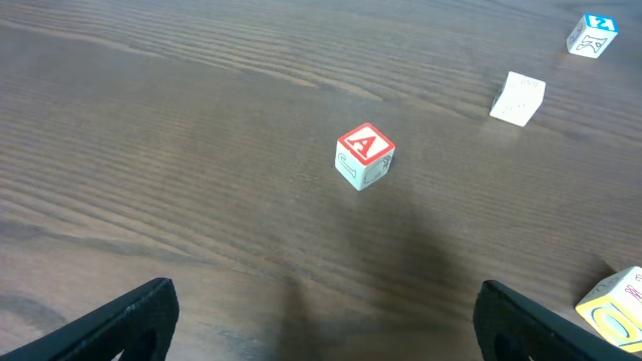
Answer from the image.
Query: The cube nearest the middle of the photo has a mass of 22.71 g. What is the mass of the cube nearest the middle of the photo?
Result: 22.71 g
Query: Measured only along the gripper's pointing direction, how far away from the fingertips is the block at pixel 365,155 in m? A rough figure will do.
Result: In the pointing direction, the distance still to close between the jaws and the block at pixel 365,155 is 0.13 m.
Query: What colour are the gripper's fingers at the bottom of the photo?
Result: The gripper's fingers are black.
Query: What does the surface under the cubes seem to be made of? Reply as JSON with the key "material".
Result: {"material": "wood"}
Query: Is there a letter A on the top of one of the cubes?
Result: Yes, there is.
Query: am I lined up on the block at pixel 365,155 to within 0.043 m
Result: Yes
